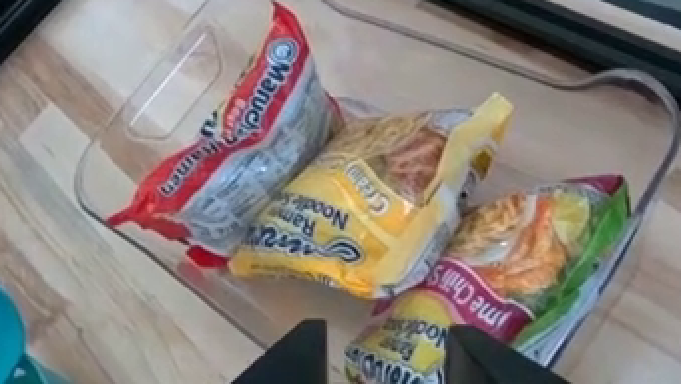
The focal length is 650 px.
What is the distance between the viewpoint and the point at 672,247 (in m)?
0.314

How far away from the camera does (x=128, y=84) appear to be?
1.759ft

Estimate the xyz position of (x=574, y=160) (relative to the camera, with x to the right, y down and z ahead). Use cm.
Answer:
(12.7, -1.7, 35.5)

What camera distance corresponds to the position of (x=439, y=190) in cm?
28.3

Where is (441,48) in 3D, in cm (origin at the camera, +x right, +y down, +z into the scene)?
(6.5, -9.3, 42.9)

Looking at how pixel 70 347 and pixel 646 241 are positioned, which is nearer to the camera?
pixel 646 241

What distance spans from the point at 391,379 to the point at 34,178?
1.280 ft

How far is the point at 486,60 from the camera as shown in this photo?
1.347 feet

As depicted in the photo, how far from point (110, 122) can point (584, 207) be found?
0.400m

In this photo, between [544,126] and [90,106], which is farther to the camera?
[90,106]

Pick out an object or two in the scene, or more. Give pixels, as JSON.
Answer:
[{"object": "clear container", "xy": [648, 98]}]

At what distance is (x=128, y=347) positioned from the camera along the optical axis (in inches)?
15.96

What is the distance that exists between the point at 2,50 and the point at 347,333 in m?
0.478

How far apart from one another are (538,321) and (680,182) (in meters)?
0.157

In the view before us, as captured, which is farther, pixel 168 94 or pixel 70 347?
pixel 168 94

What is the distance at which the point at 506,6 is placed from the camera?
0.409 m

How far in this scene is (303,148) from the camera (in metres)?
0.346

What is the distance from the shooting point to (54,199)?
501 millimetres
